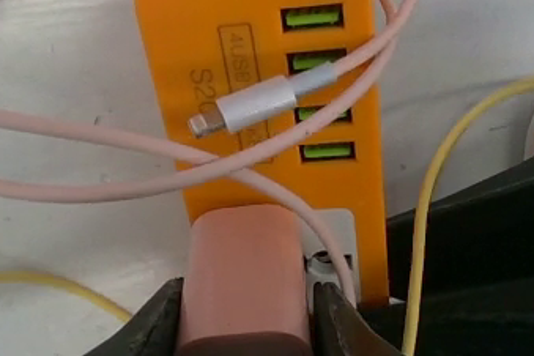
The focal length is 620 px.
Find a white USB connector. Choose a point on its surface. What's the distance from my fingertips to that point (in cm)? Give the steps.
Where the fingertips would meet: pixel (256, 289), depth ≈ 14.8 cm
White USB connector: pixel (274, 95), depth ≈ 13.4 cm
Ahead = object depth − fingertip depth = 13.4 − 14.8 = -1.4 cm
Right of the fingertips ≈ 0.5 cm
Down from the fingertips ≈ -4.4 cm
Total distance = √(ahead² + right² + down²) = √((-1.4)² + 0.5² + (-4.4)²) = 4.6 cm
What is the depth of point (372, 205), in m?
0.154
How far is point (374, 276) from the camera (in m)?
0.165
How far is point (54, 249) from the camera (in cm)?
19.6
